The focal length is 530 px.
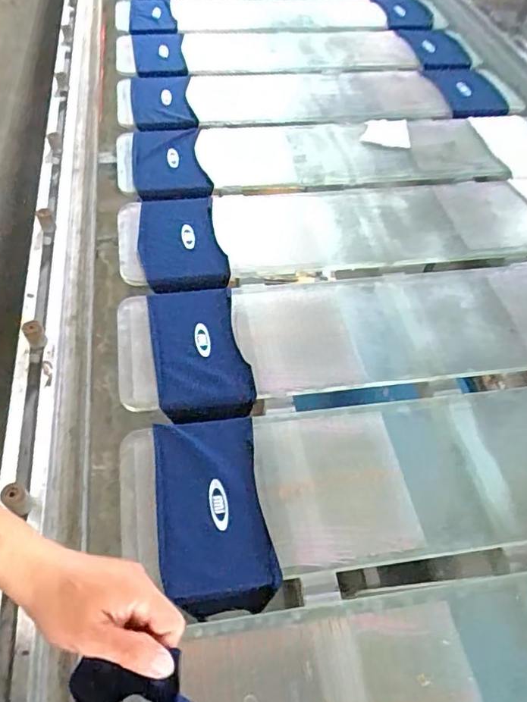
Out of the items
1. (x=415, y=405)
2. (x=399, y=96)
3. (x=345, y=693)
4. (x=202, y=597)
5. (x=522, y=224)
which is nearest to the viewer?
(x=345, y=693)

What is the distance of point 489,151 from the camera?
3.636ft

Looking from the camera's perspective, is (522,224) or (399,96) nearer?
(522,224)

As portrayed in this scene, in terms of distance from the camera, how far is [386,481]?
0.637 meters

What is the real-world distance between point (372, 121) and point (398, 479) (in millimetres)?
864

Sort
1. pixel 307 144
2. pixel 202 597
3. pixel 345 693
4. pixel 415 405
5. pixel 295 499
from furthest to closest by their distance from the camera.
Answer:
pixel 307 144, pixel 415 405, pixel 295 499, pixel 202 597, pixel 345 693

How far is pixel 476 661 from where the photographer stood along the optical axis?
1.684 feet

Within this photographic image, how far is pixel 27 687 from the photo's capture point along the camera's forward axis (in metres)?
0.447

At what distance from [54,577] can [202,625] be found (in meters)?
0.205

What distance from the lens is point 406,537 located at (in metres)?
0.588

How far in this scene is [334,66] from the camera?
138.1 centimetres

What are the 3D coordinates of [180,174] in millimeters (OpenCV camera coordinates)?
(-168, -354, 1071)

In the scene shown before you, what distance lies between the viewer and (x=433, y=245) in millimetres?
933

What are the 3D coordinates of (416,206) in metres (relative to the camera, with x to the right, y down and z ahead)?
(0.282, -0.266, 1.000)

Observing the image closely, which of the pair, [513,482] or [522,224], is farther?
[522,224]

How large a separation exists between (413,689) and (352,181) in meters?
0.850

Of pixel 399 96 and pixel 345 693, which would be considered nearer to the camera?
pixel 345 693

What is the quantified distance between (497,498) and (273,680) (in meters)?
0.340

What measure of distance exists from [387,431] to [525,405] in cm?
20.0

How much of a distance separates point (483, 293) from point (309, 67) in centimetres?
87.1

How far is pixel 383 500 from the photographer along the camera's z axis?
61.8 centimetres

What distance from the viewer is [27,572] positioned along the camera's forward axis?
0.368 metres

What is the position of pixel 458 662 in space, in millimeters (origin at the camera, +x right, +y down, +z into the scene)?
(189, 304, 511)
